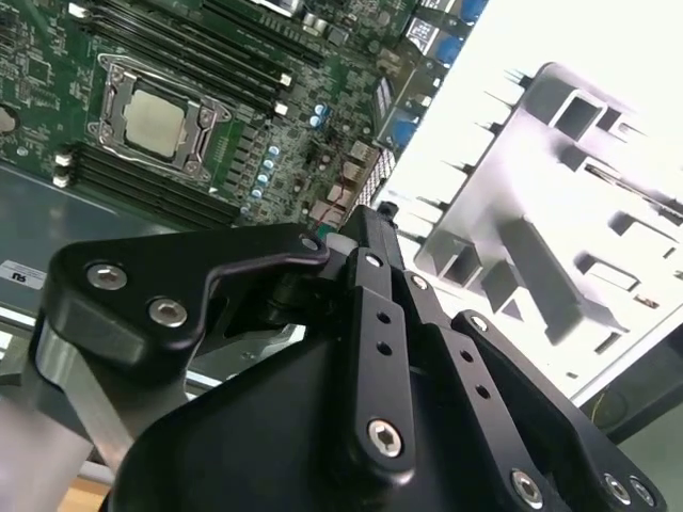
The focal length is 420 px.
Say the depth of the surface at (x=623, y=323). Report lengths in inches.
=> around 17.7 in
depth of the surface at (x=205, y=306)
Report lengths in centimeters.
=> around 7.9 cm
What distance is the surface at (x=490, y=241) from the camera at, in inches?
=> around 15.5 in
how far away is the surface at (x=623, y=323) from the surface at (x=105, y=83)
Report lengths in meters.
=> around 0.540 m
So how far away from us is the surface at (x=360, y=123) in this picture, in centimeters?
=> around 32.7 cm
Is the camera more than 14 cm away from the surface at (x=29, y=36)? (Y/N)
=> Y
